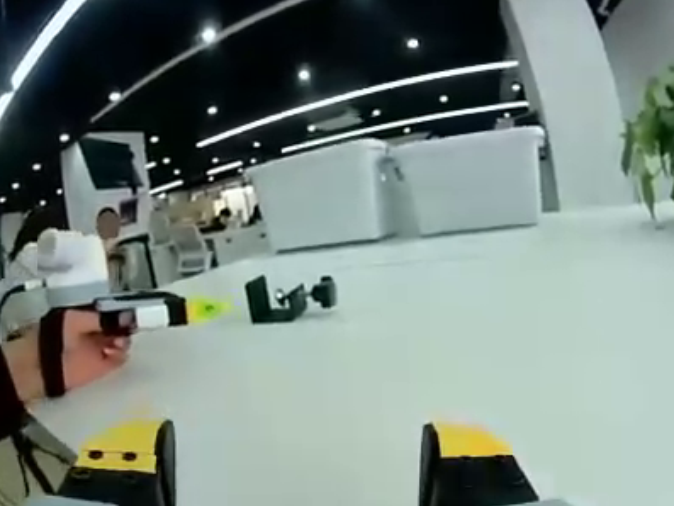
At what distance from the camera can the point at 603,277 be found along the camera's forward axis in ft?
1.112

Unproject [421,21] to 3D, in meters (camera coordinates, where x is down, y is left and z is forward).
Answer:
(-2.702, -1.072, 3.493)

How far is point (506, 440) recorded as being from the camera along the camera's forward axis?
148 mm

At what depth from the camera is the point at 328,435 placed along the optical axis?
184 mm

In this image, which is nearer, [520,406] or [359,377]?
[520,406]

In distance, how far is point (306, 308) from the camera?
451 mm

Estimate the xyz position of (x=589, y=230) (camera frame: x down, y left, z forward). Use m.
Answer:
(-0.048, -0.544, 0.625)

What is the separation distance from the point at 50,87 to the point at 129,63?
39.89 inches

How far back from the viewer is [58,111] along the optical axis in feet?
10.723

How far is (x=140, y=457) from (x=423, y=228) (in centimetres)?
91.5

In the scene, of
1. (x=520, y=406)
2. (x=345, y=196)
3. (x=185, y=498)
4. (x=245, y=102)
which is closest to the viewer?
(x=185, y=498)

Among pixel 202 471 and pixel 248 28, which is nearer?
pixel 202 471

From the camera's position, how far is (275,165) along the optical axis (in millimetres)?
1015

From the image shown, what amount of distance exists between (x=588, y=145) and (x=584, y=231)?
230.9cm

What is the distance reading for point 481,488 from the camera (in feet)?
0.215

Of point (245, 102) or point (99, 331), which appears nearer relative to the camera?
point (99, 331)

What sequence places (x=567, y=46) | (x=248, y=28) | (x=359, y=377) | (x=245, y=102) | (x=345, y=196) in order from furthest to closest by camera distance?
(x=245, y=102) > (x=248, y=28) > (x=567, y=46) > (x=345, y=196) > (x=359, y=377)

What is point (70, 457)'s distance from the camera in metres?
0.164

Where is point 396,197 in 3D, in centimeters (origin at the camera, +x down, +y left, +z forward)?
(-16.0, -17.5, 103.1)

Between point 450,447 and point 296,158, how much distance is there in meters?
0.965

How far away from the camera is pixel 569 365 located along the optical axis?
0.647 ft

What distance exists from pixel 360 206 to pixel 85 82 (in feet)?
13.192

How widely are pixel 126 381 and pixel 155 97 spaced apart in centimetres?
495.7
